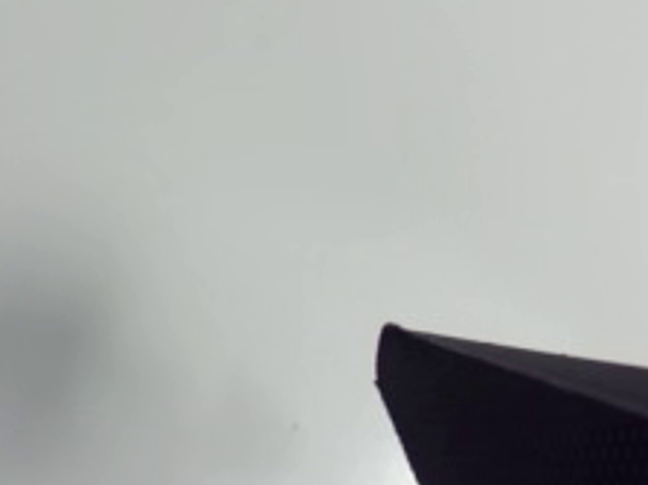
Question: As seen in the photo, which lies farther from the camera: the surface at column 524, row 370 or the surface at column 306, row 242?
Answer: the surface at column 306, row 242

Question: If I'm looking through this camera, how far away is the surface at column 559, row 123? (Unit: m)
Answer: 0.263m

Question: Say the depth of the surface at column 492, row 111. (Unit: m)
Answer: 0.255m

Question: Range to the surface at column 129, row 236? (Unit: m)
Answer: 0.209m

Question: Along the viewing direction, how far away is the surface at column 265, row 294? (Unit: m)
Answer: 0.217m

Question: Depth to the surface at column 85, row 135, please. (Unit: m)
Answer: 0.212m

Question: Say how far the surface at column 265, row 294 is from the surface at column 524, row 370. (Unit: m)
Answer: 0.149m

